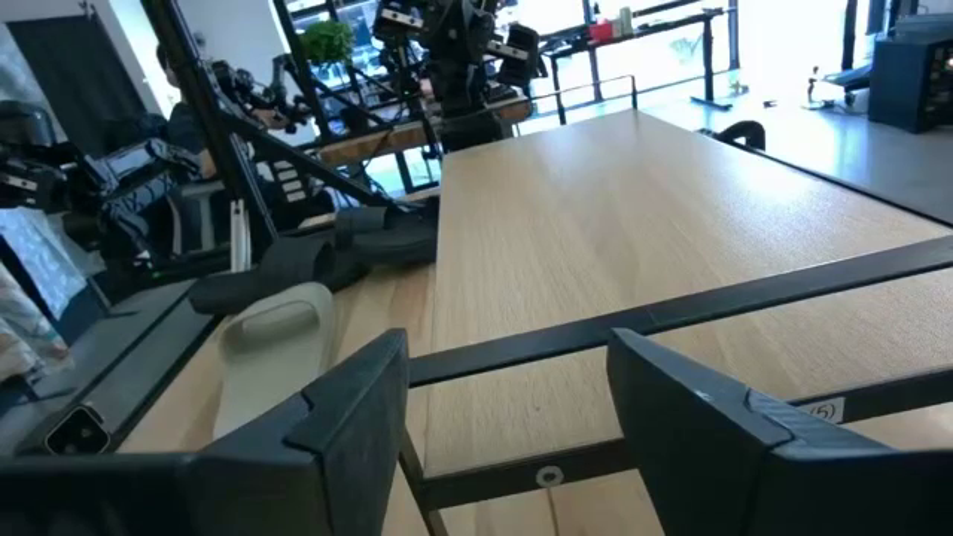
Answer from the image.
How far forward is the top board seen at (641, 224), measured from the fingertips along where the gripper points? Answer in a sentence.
Ignoring sideways offset, the top board seen at (641, 224) is ahead of the fingertips along the approach axis by 14.7 cm.
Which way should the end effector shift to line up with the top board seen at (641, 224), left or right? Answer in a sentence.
Relative to the gripper, the top board seen at (641, 224) is on the right.
